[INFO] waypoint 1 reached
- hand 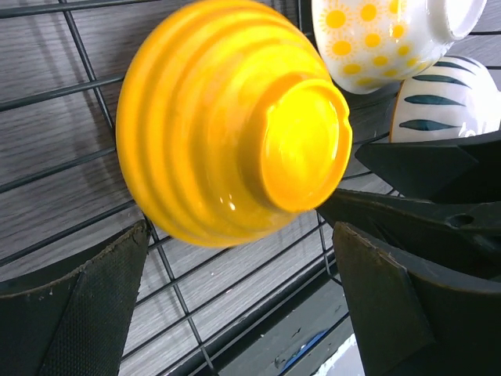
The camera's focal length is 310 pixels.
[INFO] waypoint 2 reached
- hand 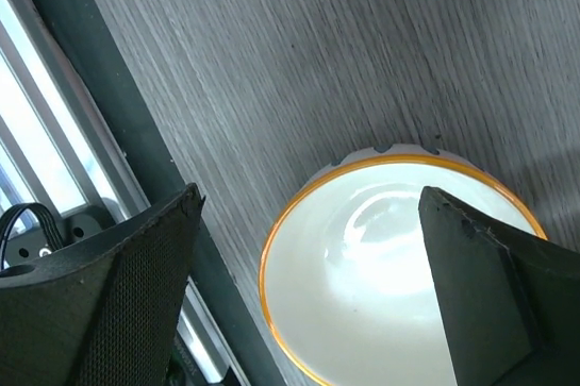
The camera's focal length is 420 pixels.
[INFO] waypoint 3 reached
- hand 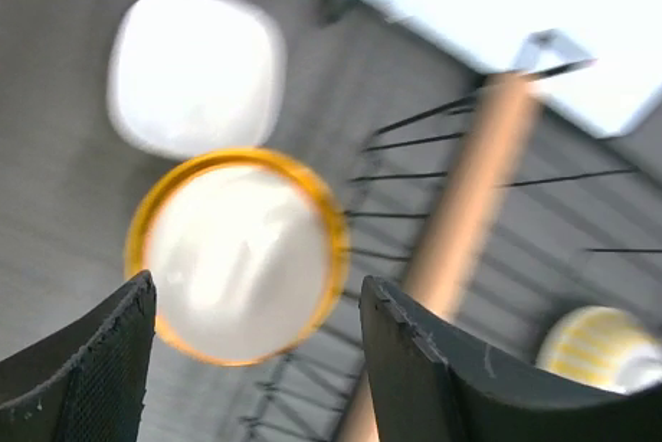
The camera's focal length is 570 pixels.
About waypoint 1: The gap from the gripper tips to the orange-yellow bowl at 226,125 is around 56 mm.
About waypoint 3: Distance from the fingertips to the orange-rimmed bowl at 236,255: 151 mm.
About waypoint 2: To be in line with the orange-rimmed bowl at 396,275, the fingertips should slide 39 mm to the right.
